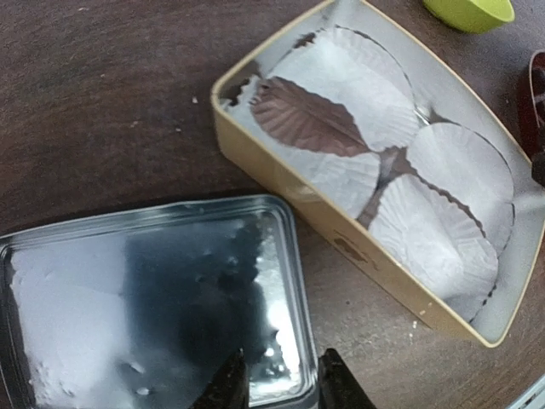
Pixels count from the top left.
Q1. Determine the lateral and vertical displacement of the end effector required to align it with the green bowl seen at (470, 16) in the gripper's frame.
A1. 6.4 inches right and 6.8 inches up

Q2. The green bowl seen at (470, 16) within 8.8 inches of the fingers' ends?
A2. nope

